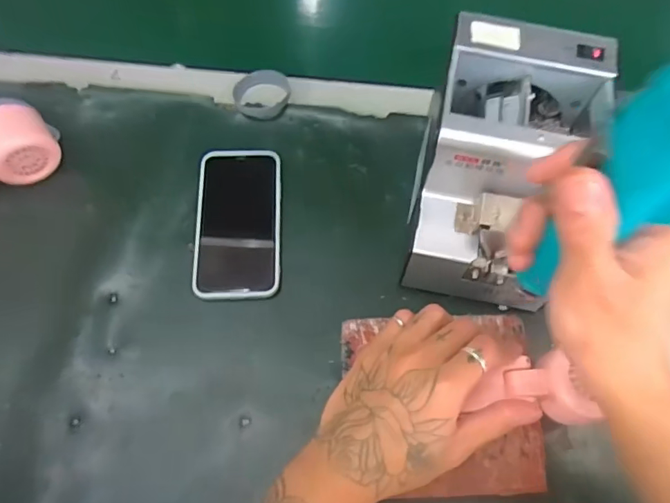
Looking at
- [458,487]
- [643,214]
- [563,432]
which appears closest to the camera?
[643,214]

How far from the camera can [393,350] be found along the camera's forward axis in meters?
0.344

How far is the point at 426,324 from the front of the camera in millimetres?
353

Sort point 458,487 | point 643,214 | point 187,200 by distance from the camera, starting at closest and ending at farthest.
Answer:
1. point 643,214
2. point 458,487
3. point 187,200

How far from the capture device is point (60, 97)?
0.516 meters

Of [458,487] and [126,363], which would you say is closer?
[458,487]

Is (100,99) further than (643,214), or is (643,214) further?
(100,99)

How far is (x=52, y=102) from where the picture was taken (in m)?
0.514

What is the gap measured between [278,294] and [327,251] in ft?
0.201

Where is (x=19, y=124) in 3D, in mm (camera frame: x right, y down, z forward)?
(-269, -108, 454)

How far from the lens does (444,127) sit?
0.348 metres

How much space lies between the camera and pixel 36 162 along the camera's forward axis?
0.471 metres

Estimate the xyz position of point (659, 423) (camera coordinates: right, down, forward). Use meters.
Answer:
(0.167, 0.088, 0.254)

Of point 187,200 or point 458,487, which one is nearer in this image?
point 458,487

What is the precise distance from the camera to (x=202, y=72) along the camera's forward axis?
1.842ft

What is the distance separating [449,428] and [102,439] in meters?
0.270

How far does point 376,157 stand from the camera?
1.654 feet

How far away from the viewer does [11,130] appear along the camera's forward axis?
1.474ft

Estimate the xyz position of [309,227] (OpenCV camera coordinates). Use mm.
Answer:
(-24, -23, 483)

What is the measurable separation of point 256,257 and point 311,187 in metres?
0.094

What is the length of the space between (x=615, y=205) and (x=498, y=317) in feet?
0.659

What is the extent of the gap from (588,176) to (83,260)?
423 millimetres

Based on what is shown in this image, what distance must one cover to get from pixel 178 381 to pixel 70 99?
0.979 feet
